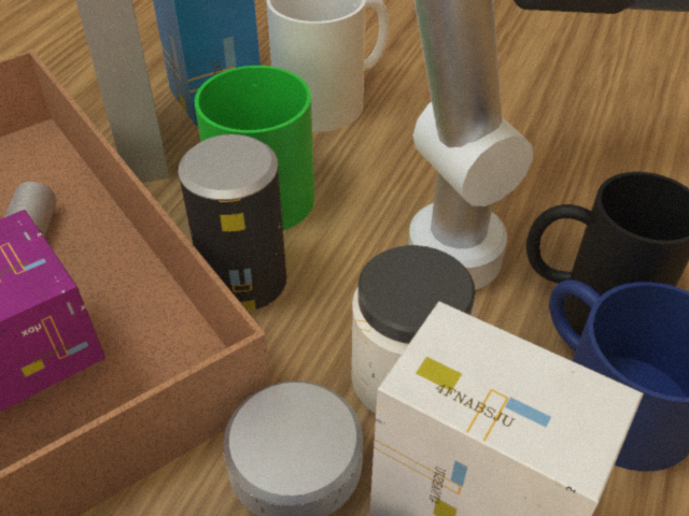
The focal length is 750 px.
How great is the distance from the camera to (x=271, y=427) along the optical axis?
46.1 cm

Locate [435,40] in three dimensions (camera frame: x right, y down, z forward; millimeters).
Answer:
(52, -124, 431)

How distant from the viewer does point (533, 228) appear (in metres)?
0.531

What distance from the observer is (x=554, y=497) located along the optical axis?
317 mm

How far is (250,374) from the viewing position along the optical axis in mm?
477

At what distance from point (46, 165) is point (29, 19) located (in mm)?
280

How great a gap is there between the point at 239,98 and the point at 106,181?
135 mm

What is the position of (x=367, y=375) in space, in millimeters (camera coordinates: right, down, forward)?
(15, 75, 479)

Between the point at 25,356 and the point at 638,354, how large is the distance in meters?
0.403

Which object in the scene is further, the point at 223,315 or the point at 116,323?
the point at 116,323

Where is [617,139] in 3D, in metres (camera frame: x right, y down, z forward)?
(0.258, -0.112, 0.715)

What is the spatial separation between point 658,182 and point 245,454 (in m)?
0.326

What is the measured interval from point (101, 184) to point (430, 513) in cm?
42.5

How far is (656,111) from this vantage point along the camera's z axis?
74.6 centimetres

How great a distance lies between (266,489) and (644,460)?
0.768 feet

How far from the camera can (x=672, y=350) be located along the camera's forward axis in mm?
511

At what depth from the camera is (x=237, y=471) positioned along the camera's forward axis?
0.442m

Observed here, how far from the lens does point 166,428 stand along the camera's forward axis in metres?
0.457

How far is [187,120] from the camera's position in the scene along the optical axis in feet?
2.406
